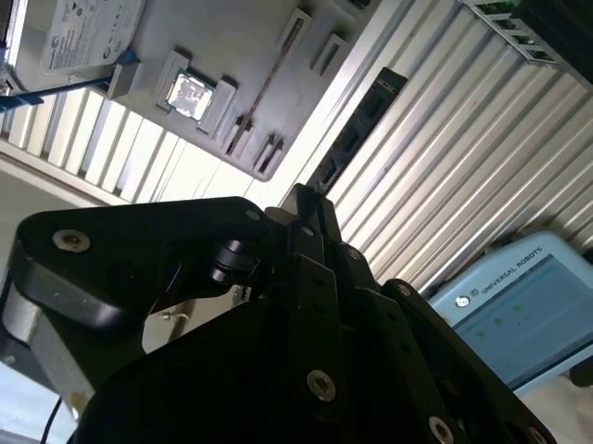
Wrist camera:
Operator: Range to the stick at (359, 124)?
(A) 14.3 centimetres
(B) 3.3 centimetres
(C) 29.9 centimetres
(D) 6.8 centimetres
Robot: (A) 14.3 centimetres
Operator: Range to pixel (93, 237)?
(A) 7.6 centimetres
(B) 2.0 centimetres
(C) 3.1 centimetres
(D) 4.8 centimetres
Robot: (A) 7.6 centimetres
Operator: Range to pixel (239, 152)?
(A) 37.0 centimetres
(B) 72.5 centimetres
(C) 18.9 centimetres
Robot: (A) 37.0 centimetres
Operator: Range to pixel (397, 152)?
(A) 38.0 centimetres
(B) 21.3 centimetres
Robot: (A) 38.0 centimetres
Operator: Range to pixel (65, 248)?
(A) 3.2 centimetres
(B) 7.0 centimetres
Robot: (B) 7.0 centimetres
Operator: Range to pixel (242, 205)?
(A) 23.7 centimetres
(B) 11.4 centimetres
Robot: (B) 11.4 centimetres
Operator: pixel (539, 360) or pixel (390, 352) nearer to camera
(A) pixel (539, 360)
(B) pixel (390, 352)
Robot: (B) pixel (390, 352)
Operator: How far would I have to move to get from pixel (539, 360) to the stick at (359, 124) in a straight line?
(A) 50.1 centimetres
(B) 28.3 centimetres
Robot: (A) 50.1 centimetres
